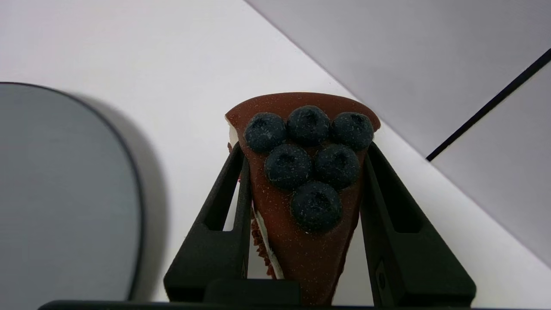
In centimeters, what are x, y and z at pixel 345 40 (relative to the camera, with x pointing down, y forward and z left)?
(-8.2, 19.4, -4.7)

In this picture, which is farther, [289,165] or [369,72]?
[369,72]

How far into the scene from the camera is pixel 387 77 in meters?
0.186

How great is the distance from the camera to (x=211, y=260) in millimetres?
81

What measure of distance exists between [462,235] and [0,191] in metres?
0.302

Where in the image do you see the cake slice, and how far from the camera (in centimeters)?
(308, 189), 10.1 centimeters

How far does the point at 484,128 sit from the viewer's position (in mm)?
155

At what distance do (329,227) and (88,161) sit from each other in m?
0.169

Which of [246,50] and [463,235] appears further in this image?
[246,50]

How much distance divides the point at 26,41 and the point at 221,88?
0.179 metres

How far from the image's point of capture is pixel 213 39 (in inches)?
10.23

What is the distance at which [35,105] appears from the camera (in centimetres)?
19.5

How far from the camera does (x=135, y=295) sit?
0.511 feet

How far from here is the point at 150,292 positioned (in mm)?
157

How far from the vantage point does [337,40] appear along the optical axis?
0.200 m

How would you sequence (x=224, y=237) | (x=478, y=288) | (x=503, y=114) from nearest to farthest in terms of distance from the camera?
(x=224, y=237)
(x=503, y=114)
(x=478, y=288)

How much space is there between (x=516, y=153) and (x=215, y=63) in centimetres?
22.4

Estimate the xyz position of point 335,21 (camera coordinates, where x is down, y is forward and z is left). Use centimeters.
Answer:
(-9.4, 19.1, -4.0)
